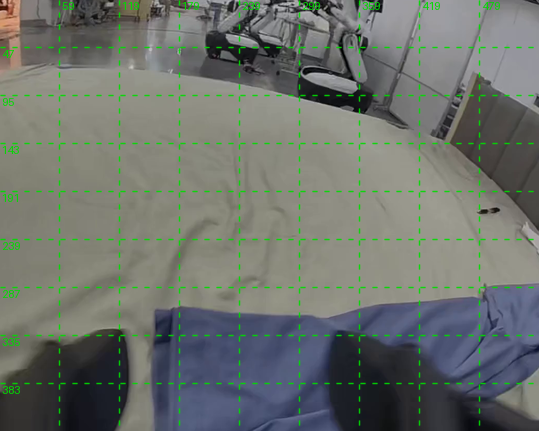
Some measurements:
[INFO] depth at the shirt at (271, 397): 234 millimetres
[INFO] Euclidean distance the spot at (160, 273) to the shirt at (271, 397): 172 millimetres
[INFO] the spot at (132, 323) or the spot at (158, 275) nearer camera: the spot at (132, 323)
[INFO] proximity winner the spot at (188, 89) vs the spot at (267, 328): the spot at (267, 328)
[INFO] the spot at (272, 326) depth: 289 millimetres
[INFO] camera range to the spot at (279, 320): 297 millimetres
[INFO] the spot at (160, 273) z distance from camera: 303 millimetres
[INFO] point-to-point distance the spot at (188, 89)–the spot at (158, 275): 719 millimetres
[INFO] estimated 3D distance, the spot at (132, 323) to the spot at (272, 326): 140 millimetres
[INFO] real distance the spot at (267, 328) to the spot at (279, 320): 17 millimetres
